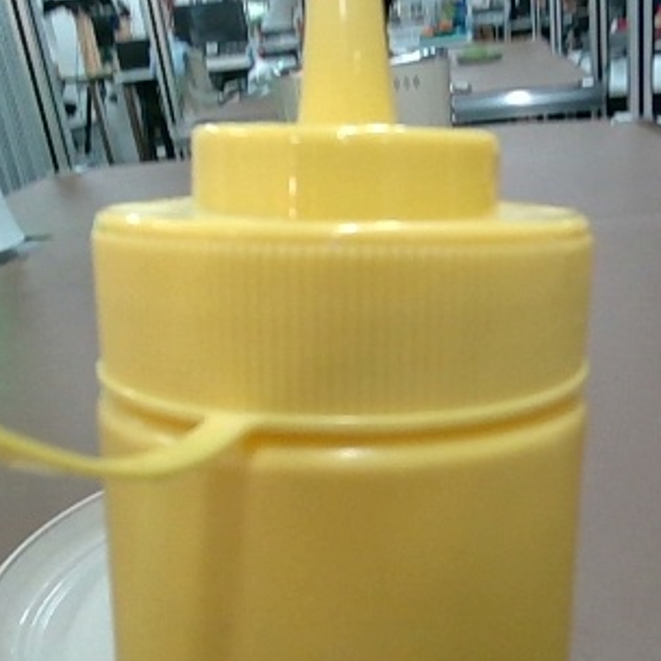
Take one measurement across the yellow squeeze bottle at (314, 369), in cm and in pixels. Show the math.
True span ≈ 4.9 cm
Endpoints: (101, 369), (583, 369)
Span in pixels = 583 - 101 = 482 px
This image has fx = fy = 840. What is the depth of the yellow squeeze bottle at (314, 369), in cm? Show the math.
Distance = focal length * true span / span in pixels = 840 * 4.9 / 482 = 8.5 cm
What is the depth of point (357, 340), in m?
0.074
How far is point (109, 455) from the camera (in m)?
0.085
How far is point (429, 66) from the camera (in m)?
1.149
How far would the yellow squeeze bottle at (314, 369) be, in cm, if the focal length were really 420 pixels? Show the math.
Distance = focal length * true span / span in pixels = 420 * 4.9 / 482 = 4.3 cm
